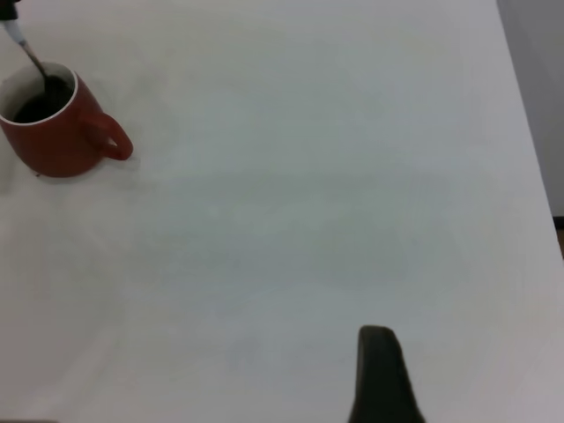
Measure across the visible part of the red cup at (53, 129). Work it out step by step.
Physical size ≈ 9.1 cm
Opposite edges: (20, 157), (93, 97)
Size in the image = √((93 - 20)² + (157 - 97)²) = 94 px
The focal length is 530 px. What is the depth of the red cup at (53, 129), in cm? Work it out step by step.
Distance from the camera = focal length × physical size / size in the image = 530 × 9.1 / 94 = 51.3 cm
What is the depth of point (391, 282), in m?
0.50
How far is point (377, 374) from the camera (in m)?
0.10
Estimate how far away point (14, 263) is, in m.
0.50
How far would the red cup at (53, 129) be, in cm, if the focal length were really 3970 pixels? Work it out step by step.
Distance from the camera = focal length × physical size / size in the image = 3970 × 9.1 / 94 = 384.3 cm
